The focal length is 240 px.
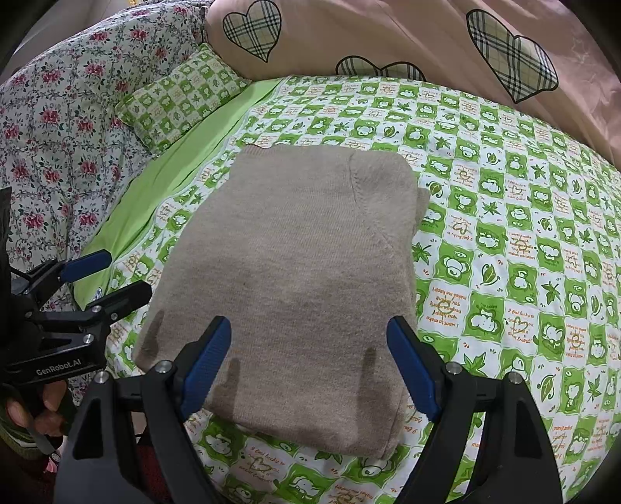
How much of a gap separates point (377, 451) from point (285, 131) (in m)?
0.449

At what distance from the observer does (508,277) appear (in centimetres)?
17.2

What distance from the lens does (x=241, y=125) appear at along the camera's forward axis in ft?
1.410

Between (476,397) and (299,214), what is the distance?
0.182 meters

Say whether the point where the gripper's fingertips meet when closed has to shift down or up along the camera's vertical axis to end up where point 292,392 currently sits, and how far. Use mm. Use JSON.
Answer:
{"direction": "down", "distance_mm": 55}

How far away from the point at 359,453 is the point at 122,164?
2.385 feet

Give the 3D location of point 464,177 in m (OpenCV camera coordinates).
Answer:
(0.208, -0.104, 0.257)

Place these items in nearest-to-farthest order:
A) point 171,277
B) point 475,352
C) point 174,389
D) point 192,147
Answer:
1. point 174,389
2. point 475,352
3. point 171,277
4. point 192,147

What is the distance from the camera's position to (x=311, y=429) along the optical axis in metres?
0.125

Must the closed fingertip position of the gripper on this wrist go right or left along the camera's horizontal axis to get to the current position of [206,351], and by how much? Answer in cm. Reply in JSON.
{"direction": "left", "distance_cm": 4.4}

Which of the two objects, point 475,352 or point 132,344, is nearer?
point 475,352

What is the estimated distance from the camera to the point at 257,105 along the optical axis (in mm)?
459

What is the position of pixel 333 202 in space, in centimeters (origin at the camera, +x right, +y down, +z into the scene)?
(2.3, -4.7, 20.7)

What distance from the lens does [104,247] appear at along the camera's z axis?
0.329 m

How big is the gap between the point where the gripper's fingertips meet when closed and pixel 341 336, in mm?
32

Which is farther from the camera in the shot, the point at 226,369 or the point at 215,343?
the point at 226,369

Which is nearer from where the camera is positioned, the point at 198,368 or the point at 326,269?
the point at 198,368

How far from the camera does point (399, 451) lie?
123 millimetres

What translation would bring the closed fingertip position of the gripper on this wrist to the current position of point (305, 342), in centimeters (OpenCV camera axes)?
(-0.3, 2.2, 2.3)

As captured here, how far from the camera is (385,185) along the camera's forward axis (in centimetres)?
21.9

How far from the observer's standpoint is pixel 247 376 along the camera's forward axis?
15.0cm

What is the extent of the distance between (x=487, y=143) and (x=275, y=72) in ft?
1.781

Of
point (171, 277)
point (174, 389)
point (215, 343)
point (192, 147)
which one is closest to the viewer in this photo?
point (174, 389)

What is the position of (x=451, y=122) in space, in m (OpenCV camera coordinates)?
(0.242, -0.223, 0.301)

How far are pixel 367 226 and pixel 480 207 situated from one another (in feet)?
0.557

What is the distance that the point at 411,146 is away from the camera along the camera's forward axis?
29.5 centimetres

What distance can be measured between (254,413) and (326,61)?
627 mm
